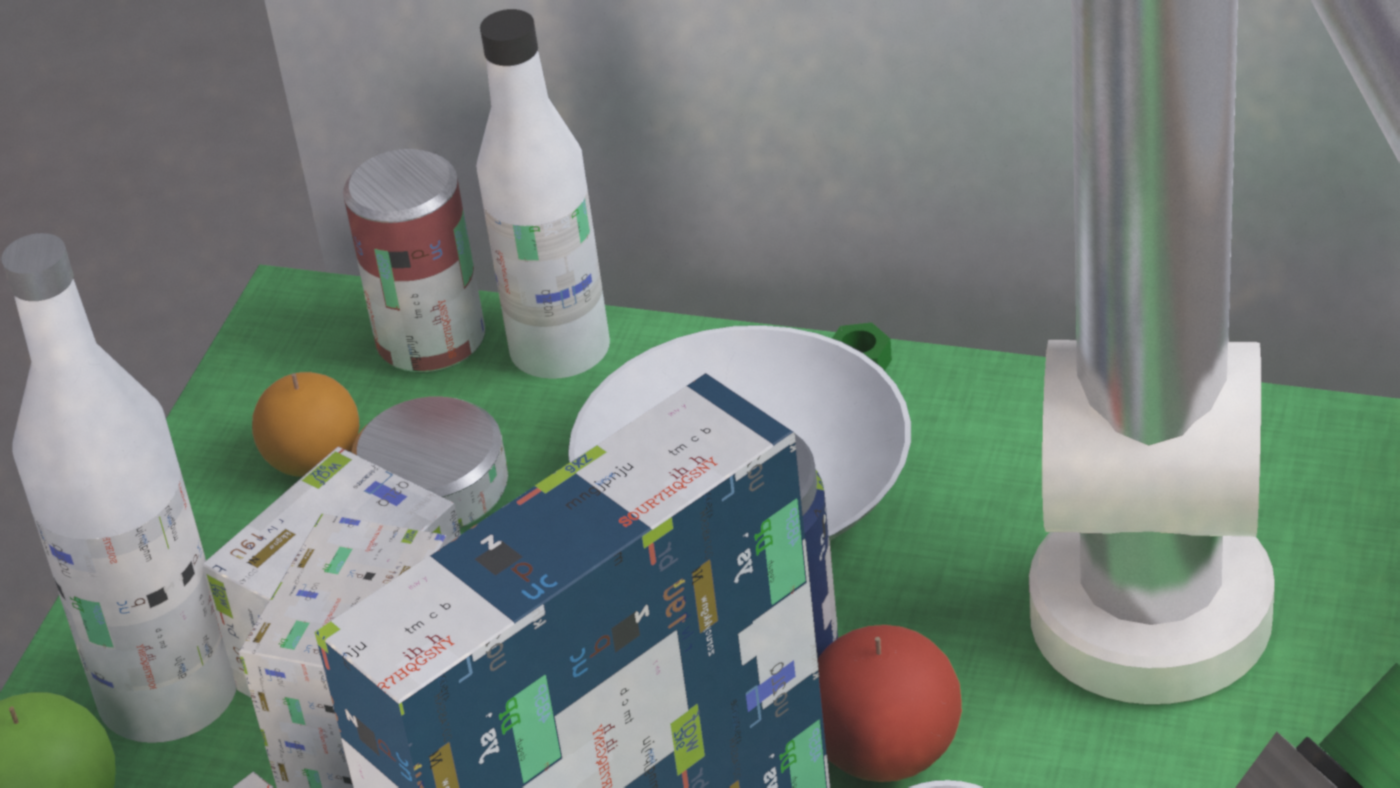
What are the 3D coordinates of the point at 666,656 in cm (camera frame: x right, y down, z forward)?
(-1.4, 11.2, 130.2)

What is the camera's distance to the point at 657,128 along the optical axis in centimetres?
186.3

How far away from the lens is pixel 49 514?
4.918 feet

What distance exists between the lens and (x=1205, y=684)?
1.546 m

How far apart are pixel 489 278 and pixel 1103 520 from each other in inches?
24.18

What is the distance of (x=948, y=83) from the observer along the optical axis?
1.777 metres

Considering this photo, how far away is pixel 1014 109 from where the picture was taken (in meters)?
1.776

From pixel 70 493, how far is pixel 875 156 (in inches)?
22.50

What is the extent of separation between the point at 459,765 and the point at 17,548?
169.3cm

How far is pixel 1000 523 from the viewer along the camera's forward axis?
5.460ft

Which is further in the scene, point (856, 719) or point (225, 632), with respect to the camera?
point (225, 632)

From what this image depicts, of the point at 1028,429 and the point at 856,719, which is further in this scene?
the point at 1028,429

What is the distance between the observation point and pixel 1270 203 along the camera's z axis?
1769 mm

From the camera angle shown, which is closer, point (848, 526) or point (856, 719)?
point (856, 719)

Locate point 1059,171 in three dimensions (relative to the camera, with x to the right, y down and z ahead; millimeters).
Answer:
(212, -131, 1798)

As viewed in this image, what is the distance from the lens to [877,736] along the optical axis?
148.8 centimetres

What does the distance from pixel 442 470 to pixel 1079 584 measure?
361mm
